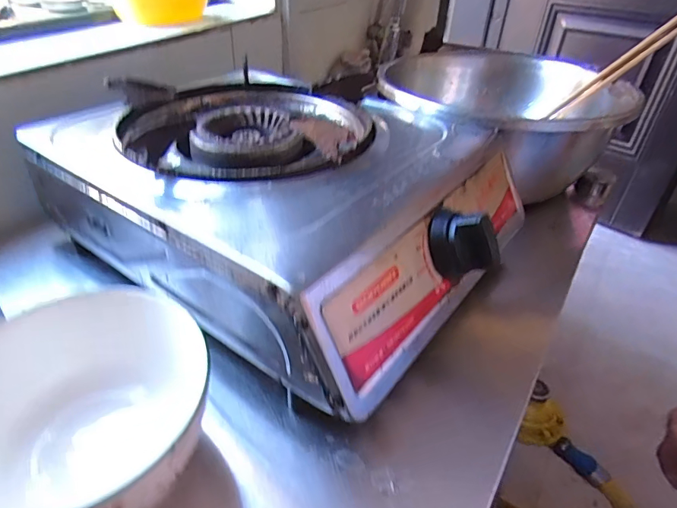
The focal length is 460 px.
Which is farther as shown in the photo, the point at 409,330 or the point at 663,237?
the point at 663,237

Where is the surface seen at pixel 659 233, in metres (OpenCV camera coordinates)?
(1.203, -0.076, 1.825)

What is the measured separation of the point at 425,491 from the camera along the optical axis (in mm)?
263

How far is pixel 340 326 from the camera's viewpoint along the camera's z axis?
0.256 m

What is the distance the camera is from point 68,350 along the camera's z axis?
268 millimetres

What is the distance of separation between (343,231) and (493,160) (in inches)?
7.57

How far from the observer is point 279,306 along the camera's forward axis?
0.246 metres

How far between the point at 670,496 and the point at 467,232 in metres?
1.041

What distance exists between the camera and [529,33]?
1.795 m

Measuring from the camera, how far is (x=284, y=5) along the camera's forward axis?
2.312 ft

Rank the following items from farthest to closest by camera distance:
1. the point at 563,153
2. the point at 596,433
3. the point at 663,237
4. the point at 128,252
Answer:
the point at 663,237 > the point at 596,433 > the point at 563,153 > the point at 128,252

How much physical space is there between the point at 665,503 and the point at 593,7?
1.588 metres

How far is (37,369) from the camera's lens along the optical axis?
0.260 meters

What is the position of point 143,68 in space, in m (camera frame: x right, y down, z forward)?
(-0.240, -0.228, 0.541)

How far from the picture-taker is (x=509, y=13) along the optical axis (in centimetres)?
176.8

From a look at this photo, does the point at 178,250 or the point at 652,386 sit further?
the point at 652,386

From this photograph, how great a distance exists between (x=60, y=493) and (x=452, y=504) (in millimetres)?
217

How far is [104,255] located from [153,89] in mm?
157

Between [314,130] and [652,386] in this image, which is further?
[652,386]

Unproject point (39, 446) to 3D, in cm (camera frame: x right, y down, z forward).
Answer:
(-17.1, 11.0, 24.8)

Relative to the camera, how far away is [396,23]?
0.913m

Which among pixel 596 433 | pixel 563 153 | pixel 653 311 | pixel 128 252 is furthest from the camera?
pixel 653 311

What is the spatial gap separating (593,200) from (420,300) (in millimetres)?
354
